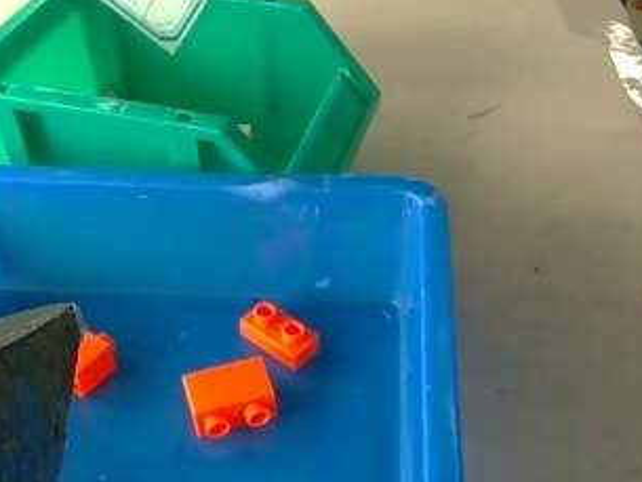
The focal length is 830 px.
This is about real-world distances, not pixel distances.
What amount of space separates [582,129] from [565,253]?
100mm

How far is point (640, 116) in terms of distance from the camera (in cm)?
44.4

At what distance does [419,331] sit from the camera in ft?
0.831

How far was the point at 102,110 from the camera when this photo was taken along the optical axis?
1.091ft

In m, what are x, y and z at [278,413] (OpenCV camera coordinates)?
(-0.015, 0.062, 0.296)

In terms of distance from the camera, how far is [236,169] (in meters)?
0.328

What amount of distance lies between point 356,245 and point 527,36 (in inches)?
9.86

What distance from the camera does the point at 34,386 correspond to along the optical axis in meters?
0.084

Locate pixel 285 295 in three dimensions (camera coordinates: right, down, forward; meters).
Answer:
(-0.015, 0.023, 0.339)

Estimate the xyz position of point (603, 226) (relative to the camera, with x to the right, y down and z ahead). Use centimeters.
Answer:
(12.7, -0.6, 37.9)

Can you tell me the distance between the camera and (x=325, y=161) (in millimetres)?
361

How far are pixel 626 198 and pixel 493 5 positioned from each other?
200 millimetres

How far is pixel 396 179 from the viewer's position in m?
0.306

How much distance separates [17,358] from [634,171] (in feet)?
1.242

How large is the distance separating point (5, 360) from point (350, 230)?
0.815 ft

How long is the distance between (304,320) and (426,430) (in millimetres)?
116

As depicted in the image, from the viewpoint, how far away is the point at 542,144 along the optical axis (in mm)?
426

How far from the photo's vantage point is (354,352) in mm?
317
